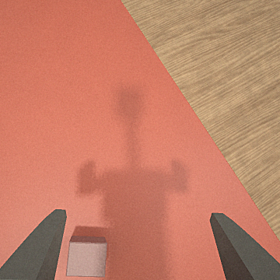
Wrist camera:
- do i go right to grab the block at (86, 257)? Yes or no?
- No
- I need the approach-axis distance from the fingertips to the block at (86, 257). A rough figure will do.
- 0.04 metres
